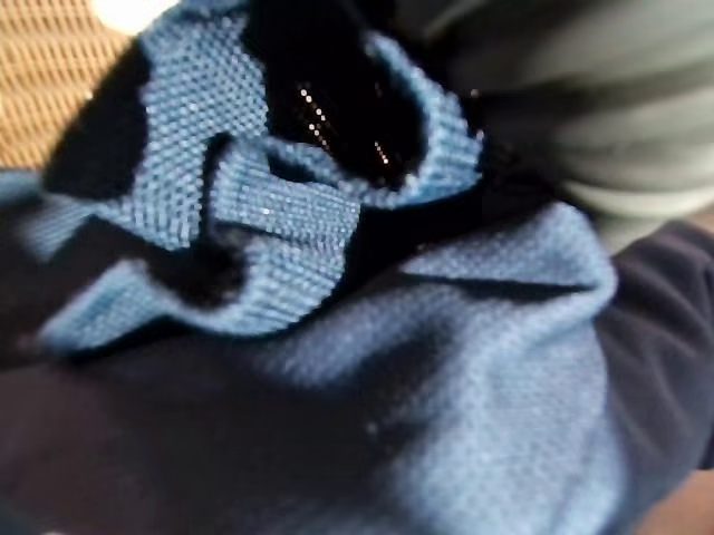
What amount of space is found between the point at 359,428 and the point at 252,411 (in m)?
0.020

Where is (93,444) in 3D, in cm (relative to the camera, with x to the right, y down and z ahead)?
(-4.9, 2.9, 6.4)

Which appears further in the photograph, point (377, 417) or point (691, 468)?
point (691, 468)

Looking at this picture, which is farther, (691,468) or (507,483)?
(691,468)

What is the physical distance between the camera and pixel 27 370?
74mm

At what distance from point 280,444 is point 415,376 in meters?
0.026

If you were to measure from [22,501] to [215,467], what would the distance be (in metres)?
0.036

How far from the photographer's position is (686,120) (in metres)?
0.069

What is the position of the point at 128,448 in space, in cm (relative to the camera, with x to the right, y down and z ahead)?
(-4.2, 2.9, 6.3)

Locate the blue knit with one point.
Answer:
[445, 367]

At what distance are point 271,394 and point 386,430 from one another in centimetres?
2.2

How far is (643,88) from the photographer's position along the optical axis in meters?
0.067

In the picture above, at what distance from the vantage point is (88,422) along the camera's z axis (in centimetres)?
6.6

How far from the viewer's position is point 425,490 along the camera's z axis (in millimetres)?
52

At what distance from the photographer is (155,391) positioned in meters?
0.069

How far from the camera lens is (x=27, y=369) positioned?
0.248ft

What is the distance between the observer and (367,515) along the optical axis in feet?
0.167
